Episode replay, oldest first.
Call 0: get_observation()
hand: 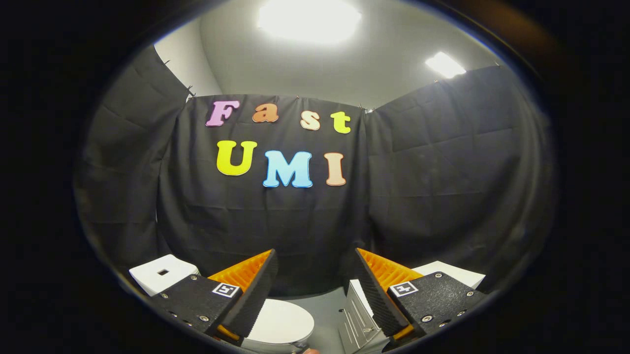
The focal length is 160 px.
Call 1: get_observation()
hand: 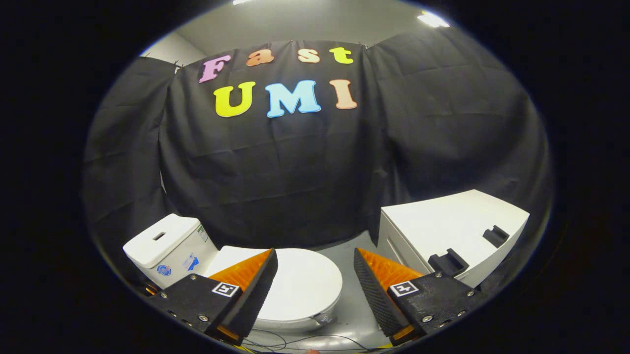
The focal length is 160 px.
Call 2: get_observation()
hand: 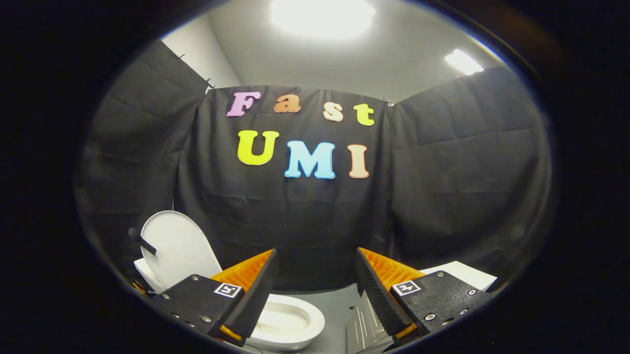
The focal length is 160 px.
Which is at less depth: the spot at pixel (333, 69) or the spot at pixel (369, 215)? the spot at pixel (369, 215)
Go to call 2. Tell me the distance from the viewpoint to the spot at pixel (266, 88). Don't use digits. one hundred thirty-four centimetres
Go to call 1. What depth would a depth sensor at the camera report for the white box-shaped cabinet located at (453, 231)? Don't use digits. twenty-seven centimetres
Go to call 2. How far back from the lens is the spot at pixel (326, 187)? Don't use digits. one hundred thirteen centimetres
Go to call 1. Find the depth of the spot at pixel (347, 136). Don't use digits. one hundred four centimetres
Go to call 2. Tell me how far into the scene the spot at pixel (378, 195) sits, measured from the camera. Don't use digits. one hundred fourteen centimetres
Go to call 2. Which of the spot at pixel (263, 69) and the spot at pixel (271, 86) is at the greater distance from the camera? the spot at pixel (263, 69)
